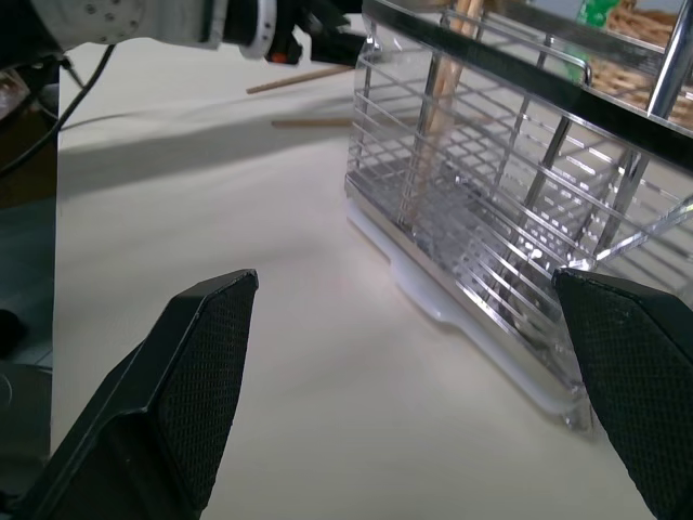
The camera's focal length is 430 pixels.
Q: Please tell me the depth of the point at x=123, y=193 as seen from the camera. Answer in inches.
A: 12.4
Q: how far away is the point at x=514, y=208 from the point at x=123, y=193
Answer in inches.
A: 10.6
Q: Tell me how far into the scene the point at x=654, y=120 sits, measured from the camera. Answer in inches.
A: 4.7
Q: What depth does the camera see the point at x=113, y=427 at (inches)?
A: 2.2
Q: From the camera, how far is the point at x=514, y=208 (inches)?
A: 7.7
Q: The point at x=443, y=222 is it farther from camera than the point at x=119, y=216? Write 1 for yes and 0 for no.
A: 0
